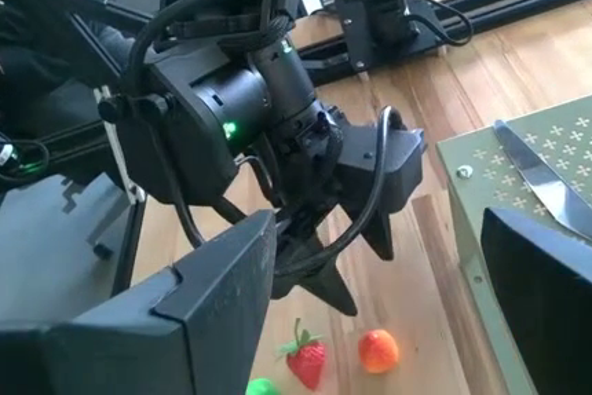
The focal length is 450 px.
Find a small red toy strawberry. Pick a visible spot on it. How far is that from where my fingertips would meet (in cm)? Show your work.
Where the fingertips would meet: at (388, 223), depth ≈ 10.9 cm
Small red toy strawberry: at (306, 353), depth ≈ 35.2 cm
Ahead = object depth - fingertip depth = 35.2 - 10.9 = 24.3 cm
Right of the fingertips ≈ -4.1 cm
Down from the fingertips ≈ 14.4 cm
Total distance = √(ahead² + right² + down²) = √(24.3² + (-4.1)² + 14.4²) = 28.5 cm
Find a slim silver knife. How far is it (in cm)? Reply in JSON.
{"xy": [576, 215], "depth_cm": 22.9}
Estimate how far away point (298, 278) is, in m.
0.264
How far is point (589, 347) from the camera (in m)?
0.068
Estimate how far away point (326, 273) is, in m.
0.290
